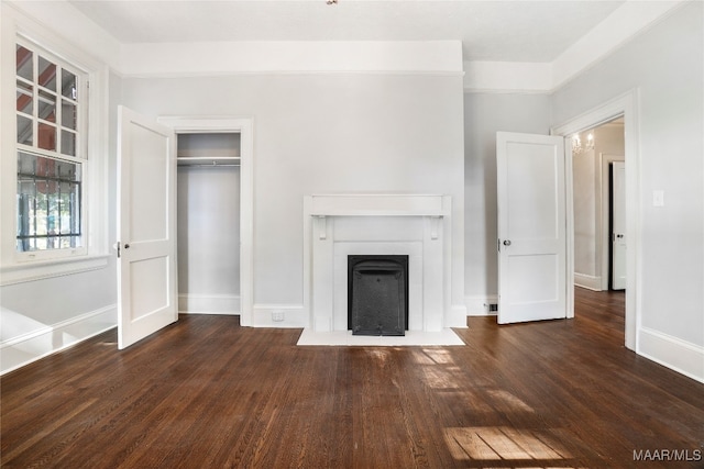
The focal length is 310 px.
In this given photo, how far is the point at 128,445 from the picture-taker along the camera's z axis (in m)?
1.52

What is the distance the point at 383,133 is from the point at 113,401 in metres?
3.08

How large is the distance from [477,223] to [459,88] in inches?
60.4

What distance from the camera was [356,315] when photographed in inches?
118

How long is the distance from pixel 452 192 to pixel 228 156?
2.61 m

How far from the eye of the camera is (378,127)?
10.7ft

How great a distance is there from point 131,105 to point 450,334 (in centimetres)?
413

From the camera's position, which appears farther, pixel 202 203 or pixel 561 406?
pixel 202 203

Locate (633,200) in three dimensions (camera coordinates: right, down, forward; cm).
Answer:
(238, -29, 261)

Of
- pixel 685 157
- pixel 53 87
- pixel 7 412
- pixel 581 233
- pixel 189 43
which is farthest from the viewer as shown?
pixel 581 233

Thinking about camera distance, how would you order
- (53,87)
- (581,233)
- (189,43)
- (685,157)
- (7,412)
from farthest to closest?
(581,233)
(189,43)
(53,87)
(685,157)
(7,412)

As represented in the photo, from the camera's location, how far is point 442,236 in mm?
3166

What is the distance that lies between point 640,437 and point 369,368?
1.54m

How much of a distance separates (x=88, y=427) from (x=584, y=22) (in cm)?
492

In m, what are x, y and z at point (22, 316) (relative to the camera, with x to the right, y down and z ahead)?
(-2.53, 0.63, 2.36)

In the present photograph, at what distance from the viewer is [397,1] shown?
268 cm

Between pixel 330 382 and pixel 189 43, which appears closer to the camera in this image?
pixel 330 382

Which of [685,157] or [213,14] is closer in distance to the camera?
[685,157]

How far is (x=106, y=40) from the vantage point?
3.13 meters

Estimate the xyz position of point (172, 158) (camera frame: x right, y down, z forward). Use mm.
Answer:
(-1938, -818, 3316)

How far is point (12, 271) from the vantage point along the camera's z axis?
228 centimetres

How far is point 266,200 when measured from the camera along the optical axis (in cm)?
328

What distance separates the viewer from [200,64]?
330 centimetres
